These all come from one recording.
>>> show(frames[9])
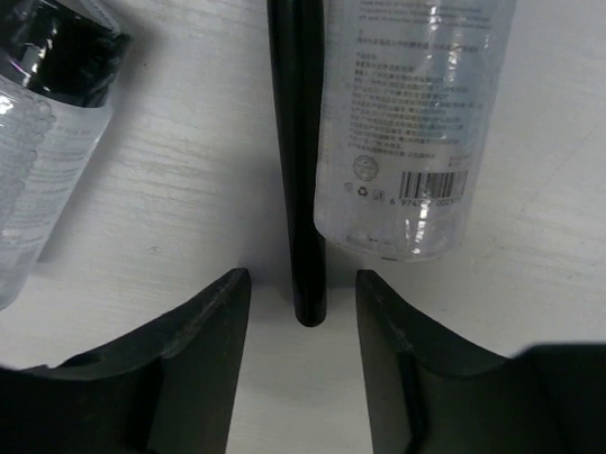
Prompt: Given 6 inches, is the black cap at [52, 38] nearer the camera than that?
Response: Yes.

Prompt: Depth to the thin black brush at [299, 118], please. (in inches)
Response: 4.6

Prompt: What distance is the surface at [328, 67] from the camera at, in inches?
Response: 4.0

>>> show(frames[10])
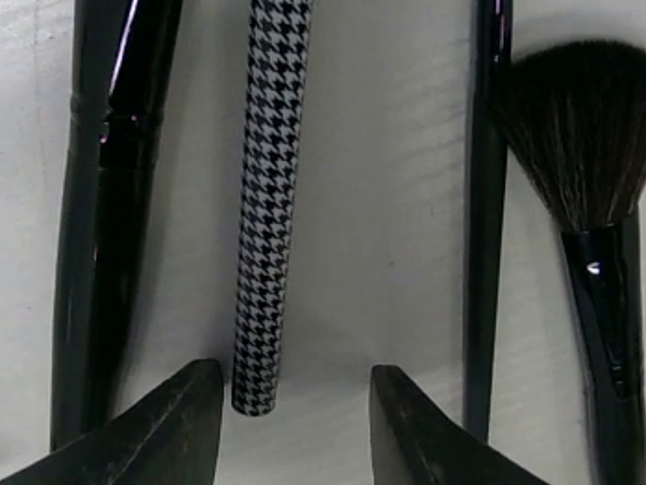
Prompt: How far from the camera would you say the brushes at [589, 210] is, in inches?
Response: 5.0

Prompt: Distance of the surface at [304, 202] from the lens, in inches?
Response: 5.1

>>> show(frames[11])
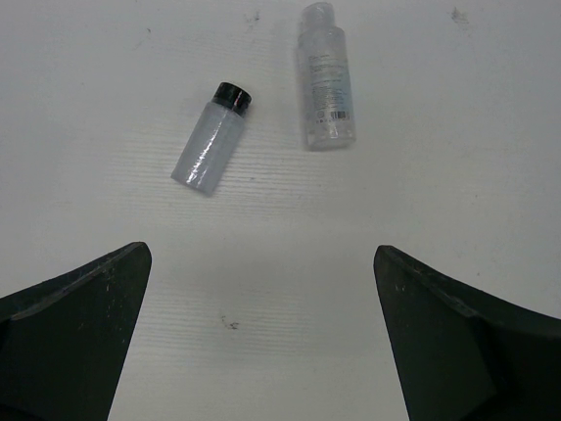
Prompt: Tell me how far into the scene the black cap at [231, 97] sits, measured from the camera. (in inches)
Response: 12.1

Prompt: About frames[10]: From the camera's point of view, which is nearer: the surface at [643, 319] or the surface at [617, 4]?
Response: surface at [617, 4]

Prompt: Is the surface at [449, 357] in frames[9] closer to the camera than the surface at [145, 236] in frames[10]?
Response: Yes.

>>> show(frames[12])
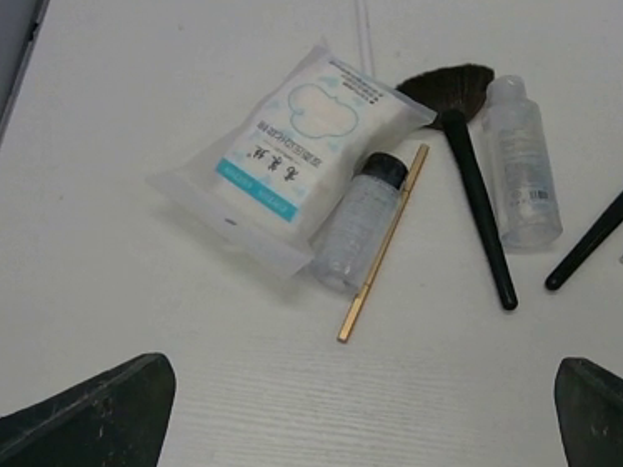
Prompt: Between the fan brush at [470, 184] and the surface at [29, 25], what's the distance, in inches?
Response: 13.8

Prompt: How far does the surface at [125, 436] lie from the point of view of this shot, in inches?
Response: 5.0

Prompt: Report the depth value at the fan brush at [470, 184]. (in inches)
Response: 17.0

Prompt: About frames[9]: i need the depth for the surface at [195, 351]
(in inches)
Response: 3.7

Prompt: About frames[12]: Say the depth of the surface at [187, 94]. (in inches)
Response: 19.0

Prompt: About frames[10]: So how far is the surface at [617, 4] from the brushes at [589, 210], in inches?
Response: 1.3

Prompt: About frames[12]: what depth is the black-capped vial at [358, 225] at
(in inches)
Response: 15.8

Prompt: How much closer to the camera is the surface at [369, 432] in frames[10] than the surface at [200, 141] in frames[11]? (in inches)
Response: 5.7

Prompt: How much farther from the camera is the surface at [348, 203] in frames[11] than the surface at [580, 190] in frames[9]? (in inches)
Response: 8.3

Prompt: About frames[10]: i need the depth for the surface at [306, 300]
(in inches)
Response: 5.5

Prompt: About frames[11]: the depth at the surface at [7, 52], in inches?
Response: 12.4

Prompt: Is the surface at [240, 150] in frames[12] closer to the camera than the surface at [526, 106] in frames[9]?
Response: No.

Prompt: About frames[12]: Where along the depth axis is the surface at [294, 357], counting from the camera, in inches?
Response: 15.8

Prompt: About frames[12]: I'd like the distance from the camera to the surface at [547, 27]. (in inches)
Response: 19.6

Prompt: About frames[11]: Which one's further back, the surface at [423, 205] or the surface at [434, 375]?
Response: surface at [423, 205]

